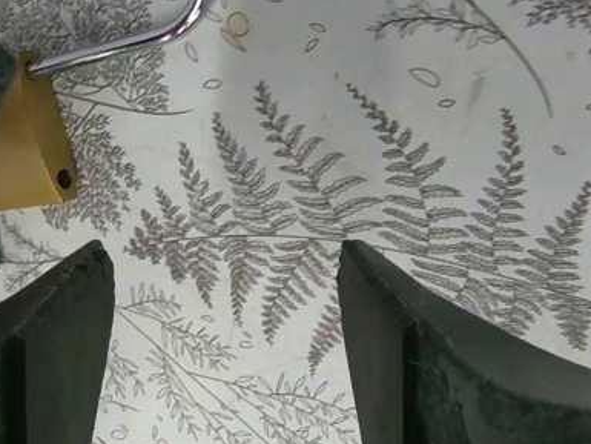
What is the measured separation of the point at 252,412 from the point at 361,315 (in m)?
0.141

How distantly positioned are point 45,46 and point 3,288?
0.117 meters

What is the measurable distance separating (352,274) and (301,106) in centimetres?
7.9

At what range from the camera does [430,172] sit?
0.639 ft

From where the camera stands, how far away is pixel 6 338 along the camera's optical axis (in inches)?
3.45

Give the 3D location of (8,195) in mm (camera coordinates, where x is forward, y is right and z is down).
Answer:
(243, -109, -10)

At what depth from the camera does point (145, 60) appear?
21.7cm

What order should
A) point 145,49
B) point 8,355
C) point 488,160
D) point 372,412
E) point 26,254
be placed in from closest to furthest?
point 8,355 → point 372,412 → point 488,160 → point 145,49 → point 26,254

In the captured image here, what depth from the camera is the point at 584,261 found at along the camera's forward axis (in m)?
0.188

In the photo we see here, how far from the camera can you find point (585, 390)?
0.237ft

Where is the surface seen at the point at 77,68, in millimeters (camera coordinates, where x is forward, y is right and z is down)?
(229, -79, -55)

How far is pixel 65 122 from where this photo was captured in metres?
0.240

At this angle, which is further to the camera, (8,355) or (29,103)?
(29,103)

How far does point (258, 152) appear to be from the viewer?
0.214 m

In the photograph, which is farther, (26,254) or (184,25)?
(26,254)

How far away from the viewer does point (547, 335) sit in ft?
0.656

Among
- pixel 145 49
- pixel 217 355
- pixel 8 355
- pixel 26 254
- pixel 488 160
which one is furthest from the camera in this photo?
pixel 26 254

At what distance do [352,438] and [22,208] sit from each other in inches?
5.80

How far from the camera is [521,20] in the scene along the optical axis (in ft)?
0.562

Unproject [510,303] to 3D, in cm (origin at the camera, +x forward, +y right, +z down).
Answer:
(20.0, 6.1, 2.3)

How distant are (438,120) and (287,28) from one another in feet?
0.168

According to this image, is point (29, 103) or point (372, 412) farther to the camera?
point (29, 103)

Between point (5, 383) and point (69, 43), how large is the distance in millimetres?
176
